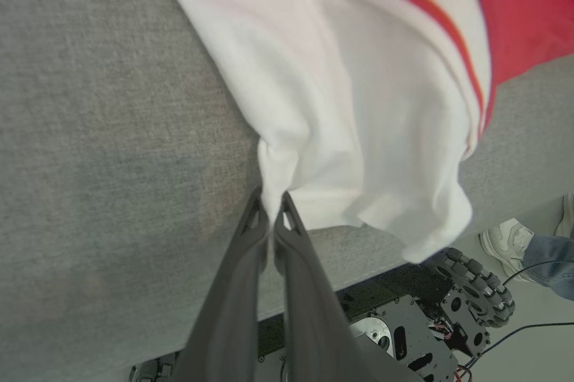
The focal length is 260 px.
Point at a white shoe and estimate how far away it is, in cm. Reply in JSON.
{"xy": [505, 239], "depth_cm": 60.2}
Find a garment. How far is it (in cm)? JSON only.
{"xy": [547, 250], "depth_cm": 56.3}
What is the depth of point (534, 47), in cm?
12.8
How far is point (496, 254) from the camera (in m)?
0.629
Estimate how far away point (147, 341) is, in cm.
10.6
